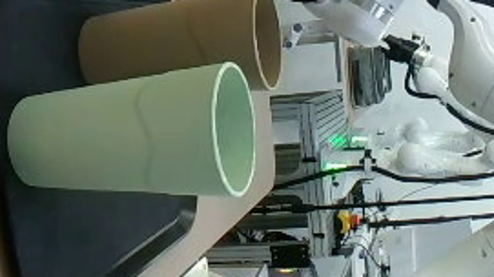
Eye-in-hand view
### Set the gripper width for the mint green cup located at (172, 133): how wide is it? Answer in cm.
7.1 cm.

### How long is the mint green cup located at (172, 133) in actual size? Answer in cm.
17.5 cm.

### Distance of the tan cup located at (225, 26) relative to the mint green cup located at (172, 133)? Answer in cm.
13.4 cm.

